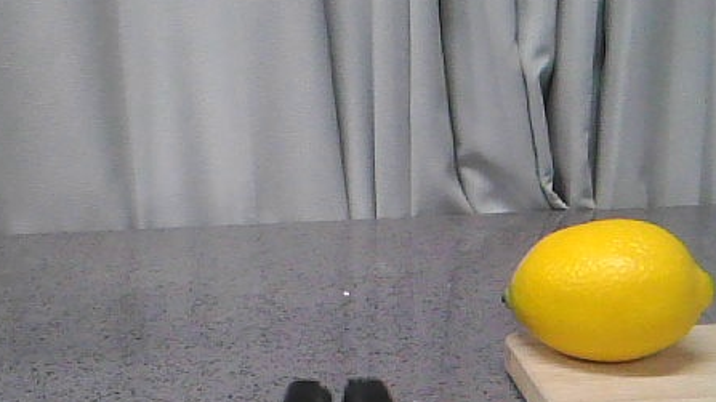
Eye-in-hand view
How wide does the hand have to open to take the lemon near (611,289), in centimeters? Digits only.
7.5

